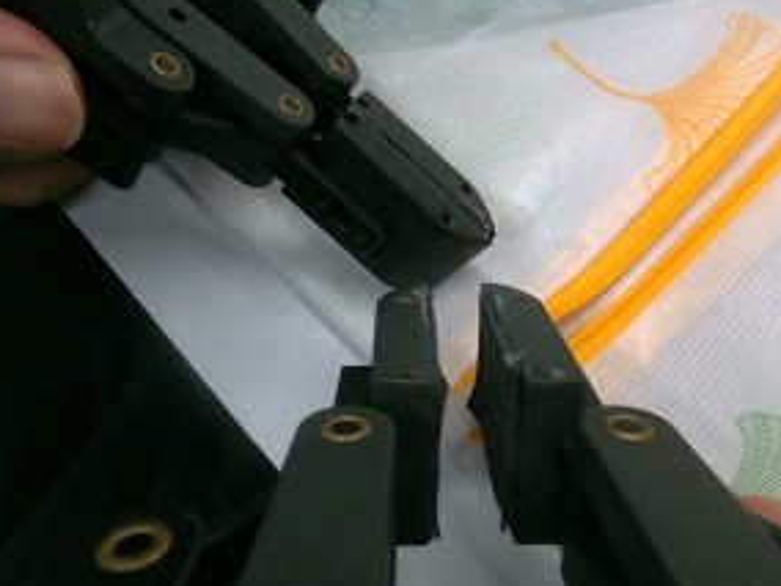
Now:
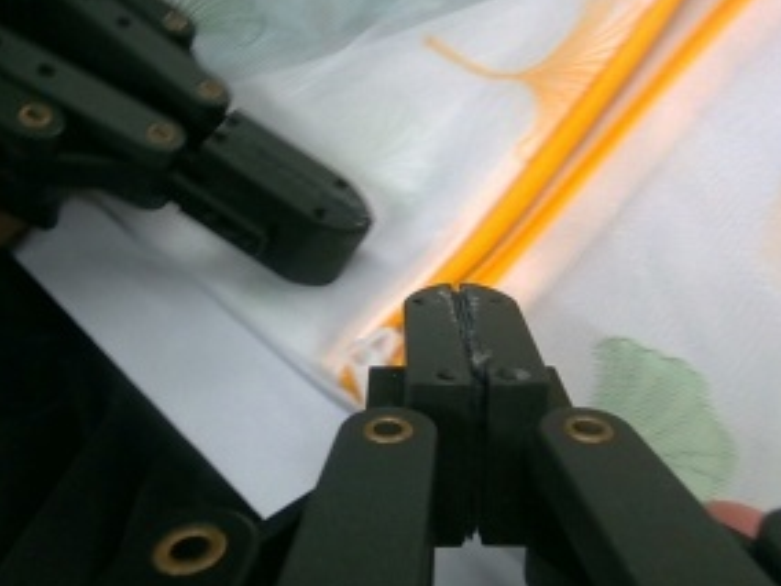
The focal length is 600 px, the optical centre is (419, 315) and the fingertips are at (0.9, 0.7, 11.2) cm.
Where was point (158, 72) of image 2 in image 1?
[289, 36]
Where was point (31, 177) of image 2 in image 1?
[142, 133]
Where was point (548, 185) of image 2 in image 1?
[679, 222]
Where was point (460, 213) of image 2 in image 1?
[580, 238]
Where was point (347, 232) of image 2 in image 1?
[470, 243]
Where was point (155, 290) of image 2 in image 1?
[223, 270]
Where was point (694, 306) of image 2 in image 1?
out of view
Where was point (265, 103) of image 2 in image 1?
[374, 86]
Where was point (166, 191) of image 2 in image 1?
[278, 169]
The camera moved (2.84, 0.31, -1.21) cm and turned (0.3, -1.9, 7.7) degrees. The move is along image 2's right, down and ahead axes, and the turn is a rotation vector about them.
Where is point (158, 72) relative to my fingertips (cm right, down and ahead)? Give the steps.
In image 1: (289, 36)
Lens distortion: small
With the camera's turn undone = (289, 36) rotated by (-0.3, 1.9, -7.7) degrees = (274, 60)
Disparity in x = 274 - 158 = 116 px
Pixels from centre = 274 - 419 = -145 px
Depth = (focal length · move right - pixels from centre · move ahead) / disparity = (600 · 2.84 - (-145) · (-1.21)) / 116 = (1704 - 175.45) / 116 = 1528.55 / 116 = 13.2 cm
Right of the camera = (x - centre x) · depth / focal length = (158 - 419) · 13.2 / 600 = -5.7 cm
Down from the camera = (y - centre y) · depth / focal length = (72 - 315) · 13.2 / 600 = -5.3 cm
Offset = (right, down, depth) - fingertips = (-5.7, -5.3, 13.2) - (0.9, 0.7, 11.2) = (-6.6, -6.0, 2.0) cm
Between the fingers? no
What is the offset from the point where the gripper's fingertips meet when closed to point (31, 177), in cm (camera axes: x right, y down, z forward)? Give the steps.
In image 1: (142, 133)
Lens distortion: small
With the camera's turn undone = (142, 133) rotated by (-0.3, 1.9, -7.7) degrees = (145, 176)
Disparity in x = 145 - 31 = 114 px
Pixels from centre = 145 - 419 = -274 px
Depth = (focal length · move right - pixels from centre · move ahead) / disparity = (600 · 2.84 - (-274) · (-1.21)) / 114 = (1704 - 331.54) / 114 = 1372.46 / 114 = 12.0 cm
Right of the camera = (x - centre x) · depth / focal length = (31 - 419) · 12.0 / 600 = -7.8 cm
Down from the camera = (y - centre y) · depth / focal length = (177 - 315) · 12.0 / 600 = -2.8 cm
Offset = (right, down, depth) - fingertips = (-7.8, -2.8, 12.0) - (0.9, 0.7, 11.2) = (-8.7, -3.5, 0.8) cm
Between the fingers? no
